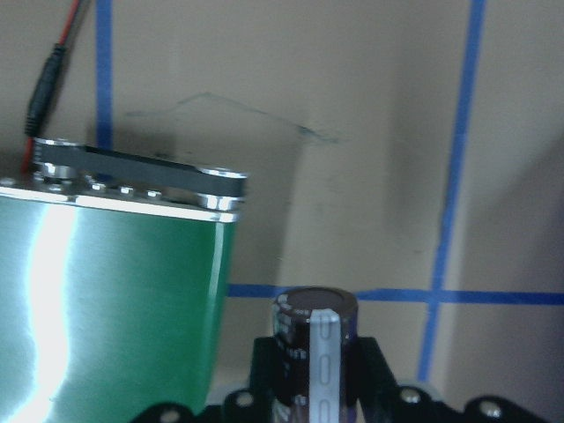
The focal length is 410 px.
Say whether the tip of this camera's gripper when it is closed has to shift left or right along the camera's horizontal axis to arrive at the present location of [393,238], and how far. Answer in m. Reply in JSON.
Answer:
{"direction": "right", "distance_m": 0.064}

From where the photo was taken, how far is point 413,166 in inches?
11.00

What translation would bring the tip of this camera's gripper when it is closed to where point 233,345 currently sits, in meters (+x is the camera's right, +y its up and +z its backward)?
(-0.049, -0.038, -0.131)

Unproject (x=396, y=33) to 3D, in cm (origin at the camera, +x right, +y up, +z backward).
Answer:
(7.0, 11.3, -26.2)

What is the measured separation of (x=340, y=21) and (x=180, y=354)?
0.221 m

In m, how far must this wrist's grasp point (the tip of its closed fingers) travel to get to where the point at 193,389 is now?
0.095

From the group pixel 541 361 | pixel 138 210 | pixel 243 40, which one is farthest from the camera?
pixel 541 361

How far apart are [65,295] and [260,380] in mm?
143

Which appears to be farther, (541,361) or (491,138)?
(541,361)

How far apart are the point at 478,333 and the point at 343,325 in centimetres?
21.6

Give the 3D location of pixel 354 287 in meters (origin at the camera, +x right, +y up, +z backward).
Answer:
(0.048, -0.057, -0.293)

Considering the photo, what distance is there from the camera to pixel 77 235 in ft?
0.686

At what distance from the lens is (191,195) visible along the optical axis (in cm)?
22.1

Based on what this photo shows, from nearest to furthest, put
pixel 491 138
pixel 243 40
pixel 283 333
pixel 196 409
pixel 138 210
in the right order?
pixel 196 409, pixel 283 333, pixel 138 210, pixel 243 40, pixel 491 138

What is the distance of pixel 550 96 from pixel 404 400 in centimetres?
25.7

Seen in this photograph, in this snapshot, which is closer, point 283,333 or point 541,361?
point 283,333

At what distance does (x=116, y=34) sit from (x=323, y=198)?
0.168 meters

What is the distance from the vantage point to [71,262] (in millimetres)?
211

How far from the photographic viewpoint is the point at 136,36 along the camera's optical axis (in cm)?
25.3

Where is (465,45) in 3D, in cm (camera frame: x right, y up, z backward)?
(11.7, 10.7, -26.6)

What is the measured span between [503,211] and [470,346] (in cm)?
10.6

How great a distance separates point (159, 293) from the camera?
0.702 ft

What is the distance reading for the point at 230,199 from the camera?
20.4cm

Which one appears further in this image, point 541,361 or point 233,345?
point 541,361

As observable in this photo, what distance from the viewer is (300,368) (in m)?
0.136

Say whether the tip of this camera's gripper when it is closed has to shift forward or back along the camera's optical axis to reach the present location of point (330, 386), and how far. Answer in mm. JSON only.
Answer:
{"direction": "back", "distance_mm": 24}

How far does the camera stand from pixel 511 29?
266mm
